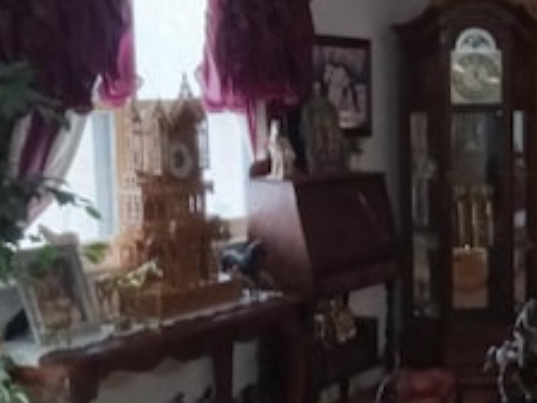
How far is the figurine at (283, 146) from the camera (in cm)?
486.3
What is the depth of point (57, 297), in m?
3.684
